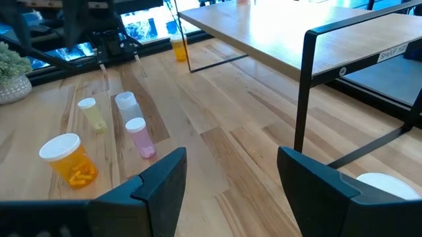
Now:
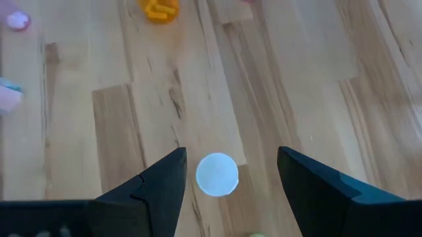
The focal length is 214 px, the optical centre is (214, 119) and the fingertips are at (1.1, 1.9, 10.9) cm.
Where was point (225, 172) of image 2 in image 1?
out of view
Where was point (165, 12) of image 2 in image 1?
[84, 179]
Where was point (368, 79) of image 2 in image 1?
[237, 189]
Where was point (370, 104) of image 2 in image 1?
[241, 206]
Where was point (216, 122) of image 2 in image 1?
out of view
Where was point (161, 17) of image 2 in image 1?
[81, 183]
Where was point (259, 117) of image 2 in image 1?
out of view
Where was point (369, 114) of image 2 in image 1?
[242, 214]
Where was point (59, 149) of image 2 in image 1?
out of view
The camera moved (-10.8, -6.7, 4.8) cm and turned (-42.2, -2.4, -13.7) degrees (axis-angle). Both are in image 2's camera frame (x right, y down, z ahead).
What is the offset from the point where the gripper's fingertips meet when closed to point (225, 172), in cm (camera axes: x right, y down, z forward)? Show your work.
In image 1: out of view, so can't triangulate
Estimated depth ≈ 13.6 cm
Right of the camera = (x − centre x) × depth / focal length = (225 − 214) × 13.6 / 214 = 0.7 cm
Down from the camera = (y − centre y) × depth / focal length = (172 − 119) × 13.6 / 214 = 3.4 cm
Offset = (right, down, depth) − fingertips = (0.7, 3.4, 13.6) − (1.1, 1.9, 10.9) = (-0.4, 1.5, 2.7) cm
Would the fingertips close on that exact spot? no
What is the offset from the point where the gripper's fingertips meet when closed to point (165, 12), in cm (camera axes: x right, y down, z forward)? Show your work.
In image 1: (84, 179)
Lens distortion: small
With the camera's turn undone = (84, 179) rotated by (42.2, 2.4, 13.7) degrees = (89, -23)
Disparity in x = 89 − 165 = -76 px
Pixels from centre = 89 − 214 = -125 px
Depth = (focal length × move right − pixels from centre × move ahead) / disparity = (214 × (-10.8) − (-125) × 4.8) / (-76) = (-2311.2 − (-600)) / (-76) = -1711.2 / (-76) = 22.5 cm
Right of the camera ≈ -5.2 cm
Down from the camera ≈ -11.4 cm
Offset = (right, down, depth) − fingertips = (-5.2, -11.4, 22.5) − (1.1, 1.9, 10.9) = (-6.3, -13.3, 11.6) cm
Would the fingertips close on that exact spot? no
